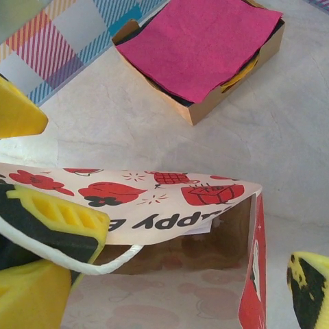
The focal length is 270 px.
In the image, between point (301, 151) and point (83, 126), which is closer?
point (301, 151)

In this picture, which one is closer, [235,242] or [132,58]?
[235,242]

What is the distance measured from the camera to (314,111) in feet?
1.343

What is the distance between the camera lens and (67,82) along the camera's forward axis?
556 millimetres

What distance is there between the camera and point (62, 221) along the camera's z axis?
0.101 metres

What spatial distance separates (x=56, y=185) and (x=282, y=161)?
0.317 meters

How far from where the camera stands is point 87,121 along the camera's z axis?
496 millimetres

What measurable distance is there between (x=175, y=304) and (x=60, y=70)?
0.504 meters

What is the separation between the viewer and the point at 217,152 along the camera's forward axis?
0.422 m

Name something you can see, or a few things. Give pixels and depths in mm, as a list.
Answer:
- pink sheet (200,44): 440 mm

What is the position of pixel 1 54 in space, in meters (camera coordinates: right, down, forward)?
(-0.287, -0.194, 0.480)

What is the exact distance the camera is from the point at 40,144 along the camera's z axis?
0.503m

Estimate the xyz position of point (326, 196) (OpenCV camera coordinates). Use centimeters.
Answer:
(22.6, 4.5, 36.6)

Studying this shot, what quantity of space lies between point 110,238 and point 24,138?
0.454 meters

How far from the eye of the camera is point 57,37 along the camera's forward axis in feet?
1.722

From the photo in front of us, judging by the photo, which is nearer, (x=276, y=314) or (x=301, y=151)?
(x=276, y=314)

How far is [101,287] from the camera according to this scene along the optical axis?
0.388 meters

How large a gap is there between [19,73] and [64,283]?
0.543m
